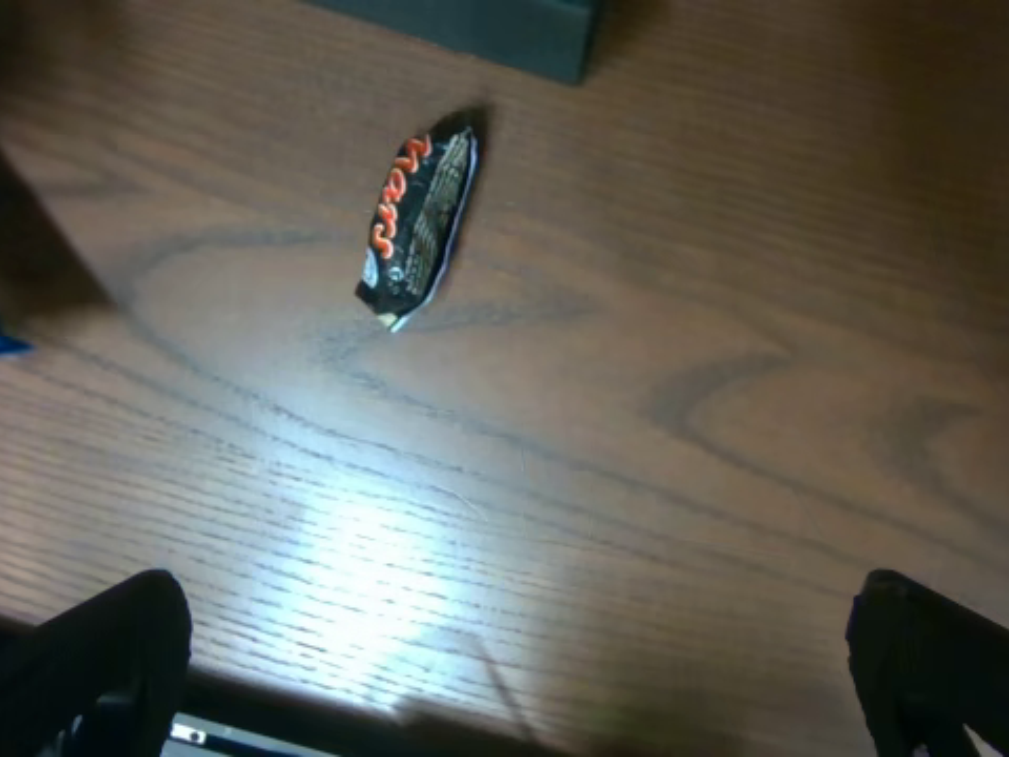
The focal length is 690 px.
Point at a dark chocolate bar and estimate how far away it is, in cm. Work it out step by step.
Pixel: (425, 192)
Opposite edges: (378, 208), (456, 232)
Size in the image = sqrt((456 - 378)^2 + (232 - 208)^2) = 82 px
Real size ≈ 3.1 cm
Depth = focal length * real size / size in the image = 690 * 3.1 / 82 = 26.1 cm
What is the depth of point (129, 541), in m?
0.296
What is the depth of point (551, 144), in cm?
26.8
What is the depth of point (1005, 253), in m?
0.266
